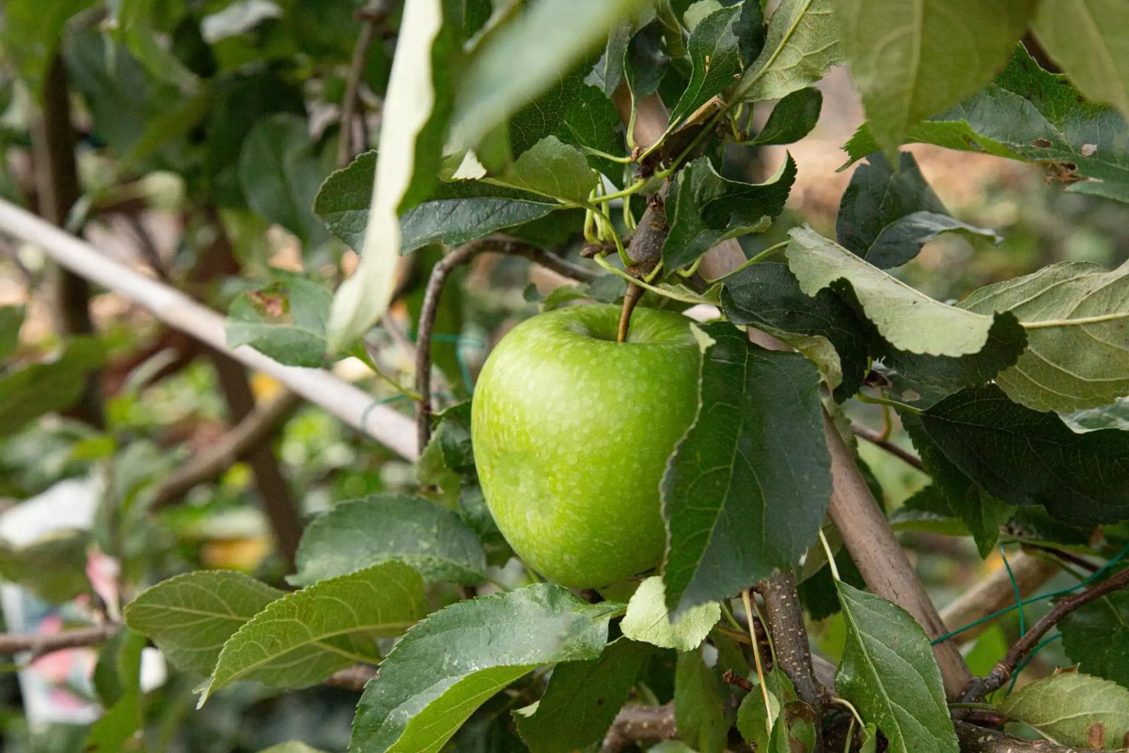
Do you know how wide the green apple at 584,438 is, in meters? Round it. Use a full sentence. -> The real-world width of the green apple at 584,438 is close to 0.08 m.
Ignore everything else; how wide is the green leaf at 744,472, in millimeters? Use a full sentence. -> The true width of the green leaf at 744,472 is 40 mm.
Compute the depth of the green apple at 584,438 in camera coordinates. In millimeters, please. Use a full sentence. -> Measured from the camera, the green apple at 584,438 is 356 mm away.
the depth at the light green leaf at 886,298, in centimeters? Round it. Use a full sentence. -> The light green leaf at 886,298 lies at roughly 33 cm from the camera.
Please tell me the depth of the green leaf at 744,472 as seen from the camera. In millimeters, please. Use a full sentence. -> From the lens, the green leaf at 744,472 is about 322 mm away.
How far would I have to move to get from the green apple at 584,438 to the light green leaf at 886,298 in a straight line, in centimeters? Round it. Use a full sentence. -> As the crow flies, the green apple at 584,438 to the light green leaf at 886,298 is 9 cm.
